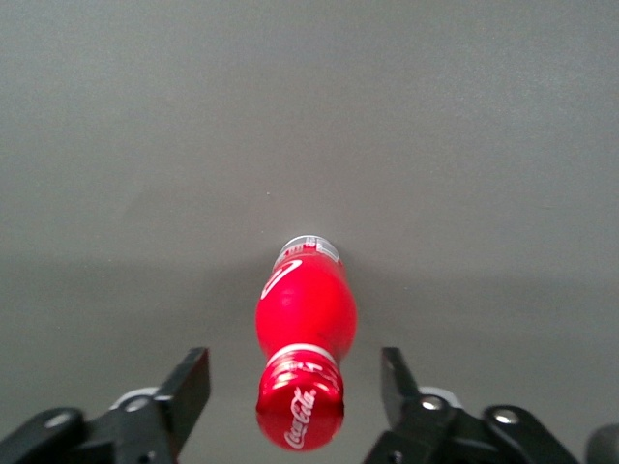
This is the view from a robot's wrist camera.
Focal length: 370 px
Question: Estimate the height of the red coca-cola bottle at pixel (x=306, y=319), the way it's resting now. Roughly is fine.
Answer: It stands 7 inches high.

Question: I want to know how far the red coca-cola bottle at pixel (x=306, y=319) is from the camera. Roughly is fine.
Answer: I'd say 6 inches.

